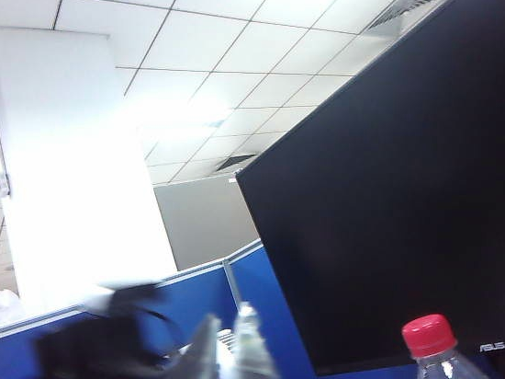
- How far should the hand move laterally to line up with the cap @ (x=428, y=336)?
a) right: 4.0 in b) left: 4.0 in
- a
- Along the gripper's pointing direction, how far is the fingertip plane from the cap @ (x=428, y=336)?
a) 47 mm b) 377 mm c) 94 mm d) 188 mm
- c
